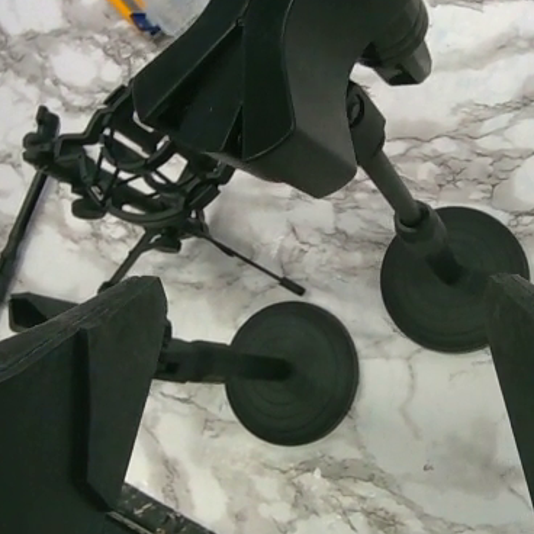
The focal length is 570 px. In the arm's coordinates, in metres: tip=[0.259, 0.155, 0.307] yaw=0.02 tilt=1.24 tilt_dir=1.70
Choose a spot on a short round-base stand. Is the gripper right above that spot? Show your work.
Short round-base stand: at (444, 315)
Spot straight below the gripper: (463, 373)
Offset right in the picture ≈ -0.008 m
Offset up in the picture ≈ 0.040 m
Picture right, in the arm's axes = (cos(yaw), sin(yaw)) = (cos(0.02), sin(0.02)) = (1.000, 0.020)
Picture up, in the arm's axes = (-sin(yaw), cos(yaw)) = (-0.020, 1.000)
Move = offset right × picture right + offset up × picture up = -0.008 × (1.000, 0.020) + 0.040 × (-0.020, 1.000) = (-0.009, 0.040) m
New position = tip + move = (0.259, 0.155) + (-0.009, 0.040) = (0.250, 0.195) m
Distance to move = √((-0.009)² + 0.040²) = 0.041 m
Lined up (within 0.02 m)? 0.041 ≥ 0.02, so no
